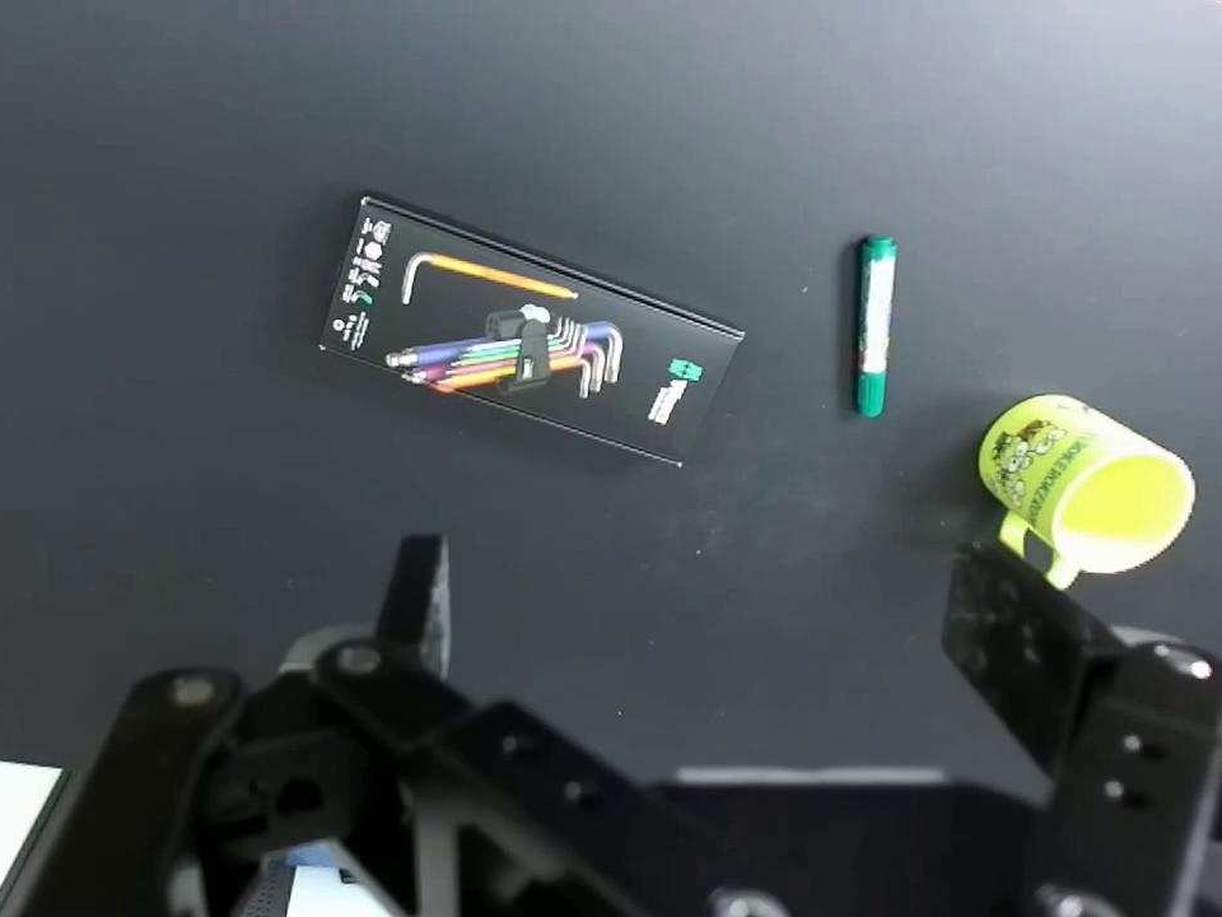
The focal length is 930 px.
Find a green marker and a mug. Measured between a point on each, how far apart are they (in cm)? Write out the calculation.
Green marker: pixel (876, 246), depth ~ 57.6 cm
Mug: pixel (1091, 485), depth ~ 60.8 cm
Offset in the image plane ~ 21.2 cm
Depth offset = 60.8 - 57.6 = 3.2 cm
Distance = sqrt(offset in the image plane**2 + depth offset**2) = sqrt(21.2**2 + 3.2**2) = 21.4 cm
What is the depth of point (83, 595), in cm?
66.4
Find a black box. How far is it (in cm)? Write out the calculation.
Position in the image: (486, 322)
Opposite edges: (340, 272), (708, 404)
Size in pixels = sqrt((708 - 340)**2 + (404 - 272)**2) = 391 px
True size ~ 24.1 cm
Depth = focal length * true size / size in pixels = 930 * 24.1 / 391 = 57.3 cm
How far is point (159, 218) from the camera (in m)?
0.558
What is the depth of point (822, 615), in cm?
71.3
